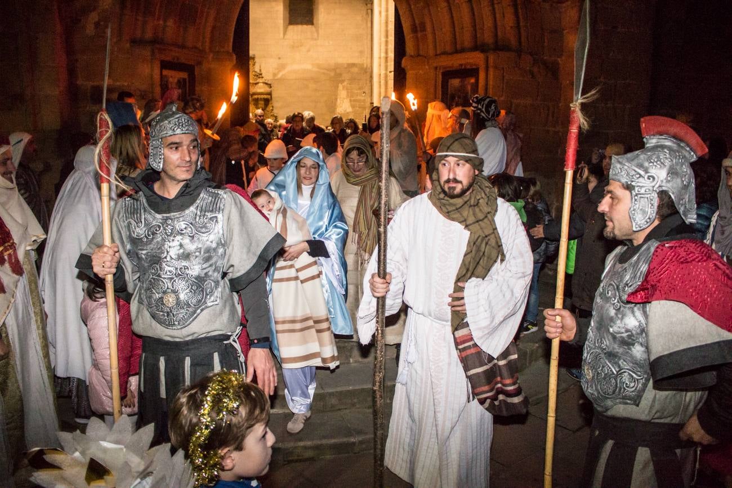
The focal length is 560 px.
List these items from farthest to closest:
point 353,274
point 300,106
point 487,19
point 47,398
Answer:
1. point 300,106
2. point 487,19
3. point 353,274
4. point 47,398

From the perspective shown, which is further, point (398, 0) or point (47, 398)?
point (398, 0)

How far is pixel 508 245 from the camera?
3395mm

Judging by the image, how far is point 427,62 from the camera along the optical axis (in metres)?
12.2

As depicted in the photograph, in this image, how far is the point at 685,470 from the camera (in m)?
2.42

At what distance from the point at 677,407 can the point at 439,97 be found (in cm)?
1017

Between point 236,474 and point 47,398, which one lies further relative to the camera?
point 47,398

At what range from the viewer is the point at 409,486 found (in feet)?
13.0

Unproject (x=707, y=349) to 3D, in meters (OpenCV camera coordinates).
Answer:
(1.26, 0.39, 2.07)

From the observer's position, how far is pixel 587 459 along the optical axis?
2.62 meters

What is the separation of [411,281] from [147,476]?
2.07m

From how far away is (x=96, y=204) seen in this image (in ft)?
13.7

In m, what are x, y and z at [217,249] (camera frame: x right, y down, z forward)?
(-0.73, 0.03, 2.73)

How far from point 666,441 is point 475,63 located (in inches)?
381

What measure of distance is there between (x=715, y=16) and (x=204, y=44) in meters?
9.63

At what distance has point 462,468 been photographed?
338 cm

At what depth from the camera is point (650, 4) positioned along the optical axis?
10039 mm

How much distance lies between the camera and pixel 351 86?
2806 centimetres

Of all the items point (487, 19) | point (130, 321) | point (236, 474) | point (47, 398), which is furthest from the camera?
point (487, 19)

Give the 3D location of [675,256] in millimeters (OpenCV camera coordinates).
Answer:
(1181, 47, 2137)

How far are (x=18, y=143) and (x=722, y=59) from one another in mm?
11535

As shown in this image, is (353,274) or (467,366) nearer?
(467,366)

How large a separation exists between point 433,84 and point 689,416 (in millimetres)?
10512
